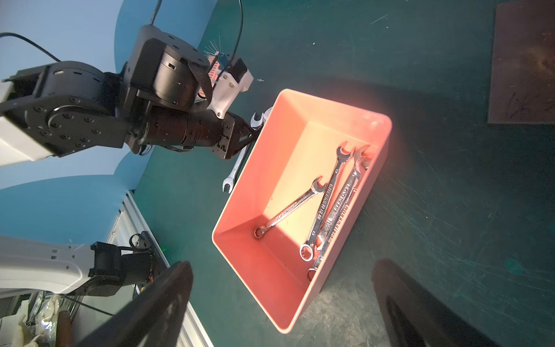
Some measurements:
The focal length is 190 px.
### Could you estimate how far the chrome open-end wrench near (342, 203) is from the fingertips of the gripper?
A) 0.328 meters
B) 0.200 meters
B)

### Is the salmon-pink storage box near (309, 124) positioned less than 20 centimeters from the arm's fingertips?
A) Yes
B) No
B)

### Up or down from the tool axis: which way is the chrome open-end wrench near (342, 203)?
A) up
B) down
B)

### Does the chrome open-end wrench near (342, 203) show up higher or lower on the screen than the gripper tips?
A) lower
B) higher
B)

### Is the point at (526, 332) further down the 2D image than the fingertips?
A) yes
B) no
A)

